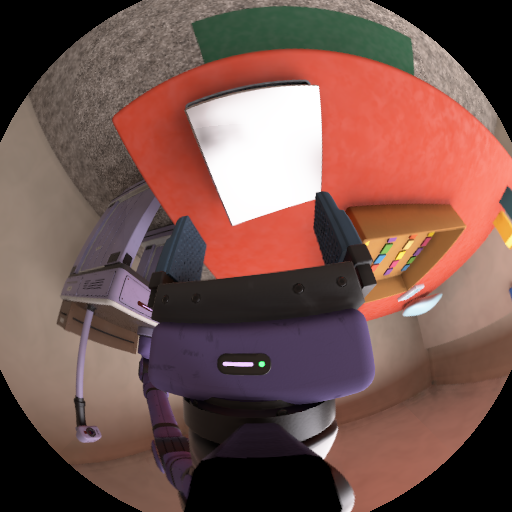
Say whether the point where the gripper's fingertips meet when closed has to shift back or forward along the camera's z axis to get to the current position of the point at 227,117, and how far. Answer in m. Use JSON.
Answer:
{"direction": "forward", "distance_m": 0.034}

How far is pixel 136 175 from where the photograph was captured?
36.65 inches

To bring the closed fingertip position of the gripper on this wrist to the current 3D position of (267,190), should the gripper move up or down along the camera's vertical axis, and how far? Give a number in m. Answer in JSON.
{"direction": "up", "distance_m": 0.083}

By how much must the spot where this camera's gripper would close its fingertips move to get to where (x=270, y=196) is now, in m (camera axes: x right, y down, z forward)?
(0.027, -0.077, 0.153)

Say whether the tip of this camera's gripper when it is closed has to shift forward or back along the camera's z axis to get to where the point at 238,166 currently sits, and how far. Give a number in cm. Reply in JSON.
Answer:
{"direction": "forward", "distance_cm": 9.6}

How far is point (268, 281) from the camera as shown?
67 millimetres

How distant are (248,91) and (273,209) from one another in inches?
8.24

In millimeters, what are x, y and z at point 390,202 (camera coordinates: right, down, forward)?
(394, -157, 367)

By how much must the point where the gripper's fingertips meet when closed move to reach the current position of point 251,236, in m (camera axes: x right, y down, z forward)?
(-0.011, -0.029, 0.359)

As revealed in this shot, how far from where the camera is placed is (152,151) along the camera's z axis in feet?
0.842

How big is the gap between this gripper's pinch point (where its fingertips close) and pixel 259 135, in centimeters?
15.5

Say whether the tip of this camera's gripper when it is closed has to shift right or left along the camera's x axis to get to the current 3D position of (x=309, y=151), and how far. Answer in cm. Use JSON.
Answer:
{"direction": "right", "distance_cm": 8.9}

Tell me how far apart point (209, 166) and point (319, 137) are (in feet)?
0.586

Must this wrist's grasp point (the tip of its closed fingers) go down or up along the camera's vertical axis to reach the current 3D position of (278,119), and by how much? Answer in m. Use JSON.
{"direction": "up", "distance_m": 0.161}

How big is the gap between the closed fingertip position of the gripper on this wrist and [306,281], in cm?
7.8

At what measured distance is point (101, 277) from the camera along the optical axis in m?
0.419

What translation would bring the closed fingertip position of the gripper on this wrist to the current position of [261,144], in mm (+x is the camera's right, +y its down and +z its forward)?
(10, -132, 77)

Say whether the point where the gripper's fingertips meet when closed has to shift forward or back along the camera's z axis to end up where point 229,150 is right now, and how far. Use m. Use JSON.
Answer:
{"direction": "forward", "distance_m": 0.072}

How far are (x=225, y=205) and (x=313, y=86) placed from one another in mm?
241

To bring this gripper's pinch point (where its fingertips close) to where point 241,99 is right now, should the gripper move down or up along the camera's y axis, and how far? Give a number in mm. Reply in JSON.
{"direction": "up", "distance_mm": 169}
